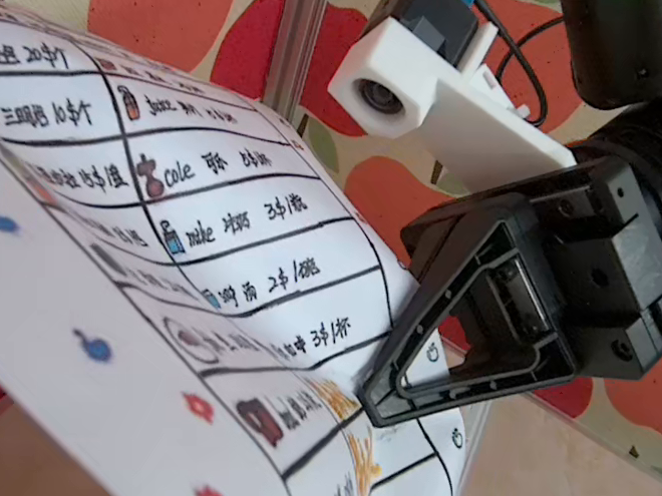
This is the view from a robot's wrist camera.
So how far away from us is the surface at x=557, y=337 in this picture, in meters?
0.233 m
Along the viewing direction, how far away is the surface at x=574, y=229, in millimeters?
231 mm
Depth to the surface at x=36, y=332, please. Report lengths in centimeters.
8.1 cm
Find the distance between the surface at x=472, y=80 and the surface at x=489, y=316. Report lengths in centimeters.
7.5 cm
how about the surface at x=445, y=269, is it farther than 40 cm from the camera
No
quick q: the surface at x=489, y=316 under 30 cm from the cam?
Yes
